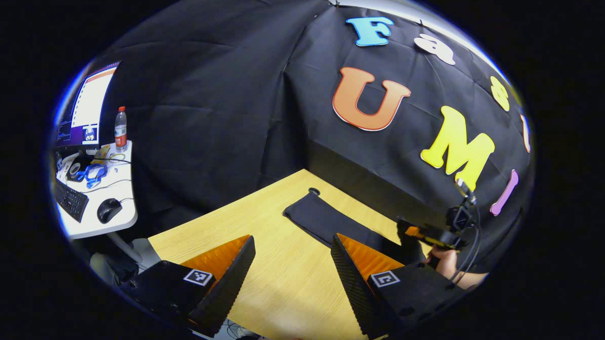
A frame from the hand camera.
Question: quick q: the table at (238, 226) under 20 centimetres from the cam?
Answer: No.

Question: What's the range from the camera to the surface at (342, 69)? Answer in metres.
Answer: 0.559 metres.

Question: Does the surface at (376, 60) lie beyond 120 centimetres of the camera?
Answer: No.

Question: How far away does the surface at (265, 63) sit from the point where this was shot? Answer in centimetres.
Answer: 55.6 centimetres.

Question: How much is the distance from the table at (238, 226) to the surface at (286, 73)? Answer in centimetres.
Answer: 74.5 centimetres.

